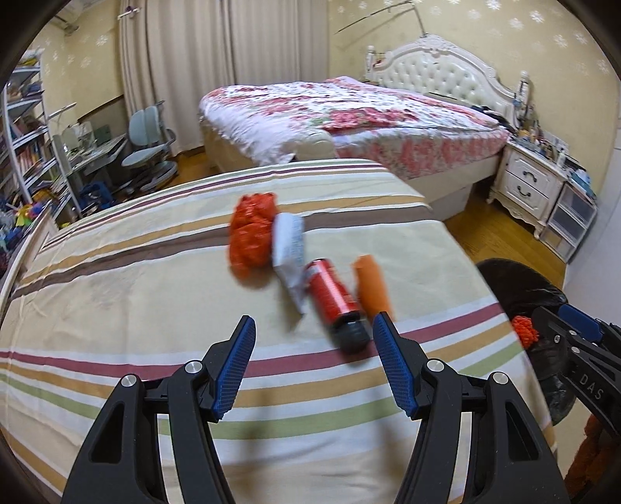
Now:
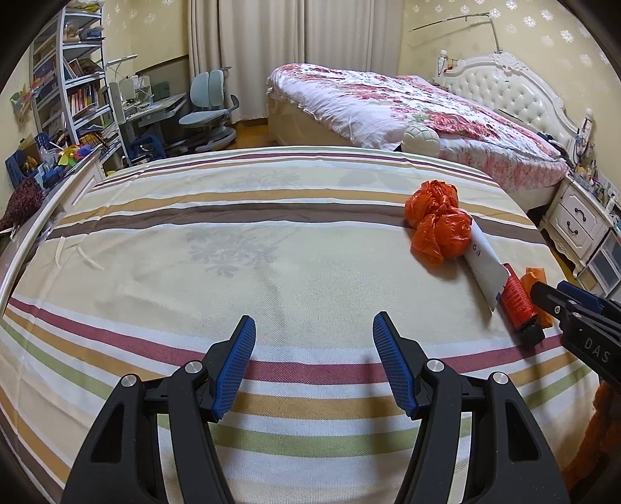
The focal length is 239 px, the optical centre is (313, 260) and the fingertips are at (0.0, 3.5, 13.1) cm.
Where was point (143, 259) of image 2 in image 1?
[67, 305]
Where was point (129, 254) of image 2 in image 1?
[61, 303]
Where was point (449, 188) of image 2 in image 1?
[264, 198]
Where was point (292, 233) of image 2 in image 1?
[146, 270]
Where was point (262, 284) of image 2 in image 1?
[122, 312]
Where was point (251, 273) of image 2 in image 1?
[119, 305]
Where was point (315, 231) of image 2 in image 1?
[159, 265]
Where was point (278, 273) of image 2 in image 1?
[131, 303]
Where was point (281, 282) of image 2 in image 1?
[132, 309]
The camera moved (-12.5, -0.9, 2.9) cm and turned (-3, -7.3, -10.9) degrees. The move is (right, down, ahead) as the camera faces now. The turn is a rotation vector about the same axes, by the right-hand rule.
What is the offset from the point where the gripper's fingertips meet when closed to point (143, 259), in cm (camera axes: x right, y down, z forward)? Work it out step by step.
In image 1: (67, 305)
Lens distortion: too large to triangulate
Estimated depth ≈ 17.2 cm
Right of the camera ≈ -15.1 cm
Down from the camera ≈ -0.1 cm
Offset = (right, down, depth) - fingertips = (-15.1, -0.1, 17.2) - (0.0, 3.5, 13.1) = (-15.1, -3.6, 4.1) cm
Between the fingers? no
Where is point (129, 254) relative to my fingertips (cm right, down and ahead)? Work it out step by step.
In image 1: (61, 303)
Lens distortion: too large to triangulate
Estimated depth ≈ 17.6 cm
Right of the camera ≈ -17.4 cm
Down from the camera ≈ -0.6 cm
Offset = (right, down, depth) - fingertips = (-17.4, -0.6, 17.6) - (0.0, 3.5, 13.1) = (-17.4, -4.1, 4.5) cm
Between the fingers? no
